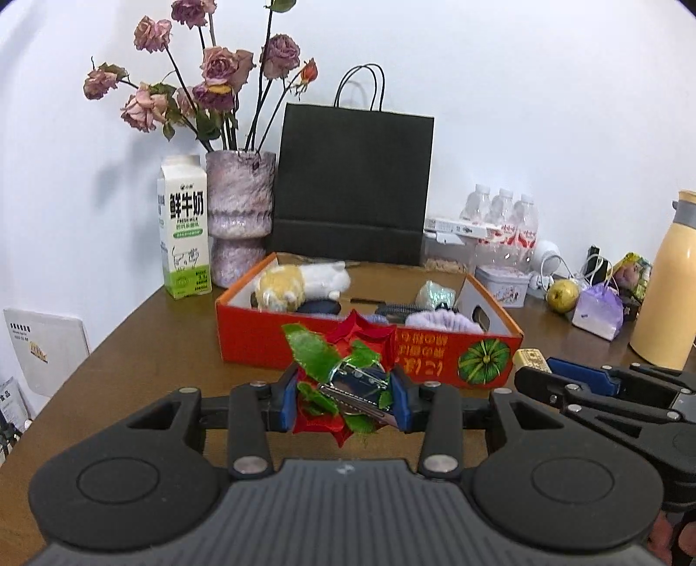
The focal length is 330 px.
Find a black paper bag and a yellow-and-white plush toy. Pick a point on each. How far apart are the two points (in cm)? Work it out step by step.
Black paper bag: pixel (352, 188), depth ≈ 52.0 cm
Yellow-and-white plush toy: pixel (300, 282), depth ≈ 41.2 cm
Gap across the image ≈ 17.2 cm
Depth gap = 52.0 - 41.2 = 10.8 cm
Distance = sqrt(gap across the image^2 + depth gap^2) = sqrt(17.2^2 + 10.8^2) = 20.3 cm
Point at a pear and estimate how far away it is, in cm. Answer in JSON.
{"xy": [562, 295], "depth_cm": 55.5}
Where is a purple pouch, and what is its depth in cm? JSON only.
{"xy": [598, 307], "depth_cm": 47.5}
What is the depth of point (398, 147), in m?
0.496
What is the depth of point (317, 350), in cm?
13.0
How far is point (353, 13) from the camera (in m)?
0.493
